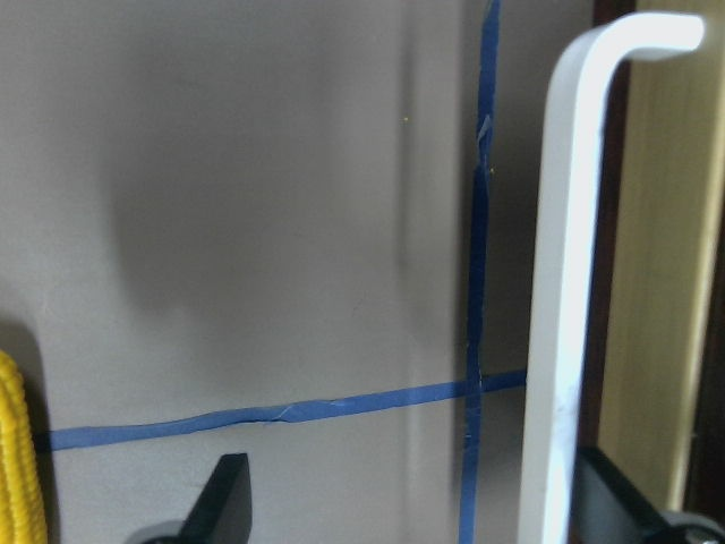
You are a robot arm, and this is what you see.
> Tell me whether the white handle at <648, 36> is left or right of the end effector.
right
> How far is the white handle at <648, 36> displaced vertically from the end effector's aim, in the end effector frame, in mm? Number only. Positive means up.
117
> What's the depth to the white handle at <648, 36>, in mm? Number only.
124
